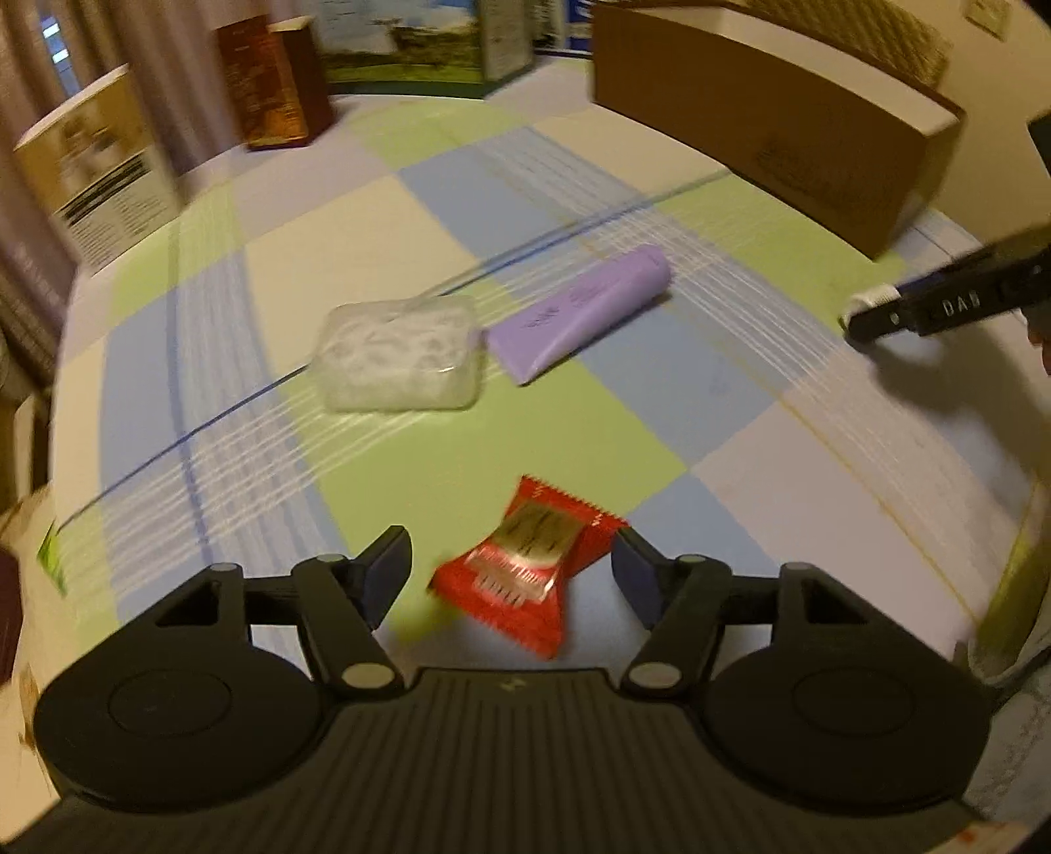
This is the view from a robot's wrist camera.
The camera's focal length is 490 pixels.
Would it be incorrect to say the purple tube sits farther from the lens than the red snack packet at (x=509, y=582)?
No.
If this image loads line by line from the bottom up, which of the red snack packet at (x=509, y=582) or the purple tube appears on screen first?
The red snack packet.
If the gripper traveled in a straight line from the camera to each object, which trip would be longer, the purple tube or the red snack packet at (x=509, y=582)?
The purple tube.
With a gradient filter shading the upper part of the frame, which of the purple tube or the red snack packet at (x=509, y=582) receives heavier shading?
The purple tube.
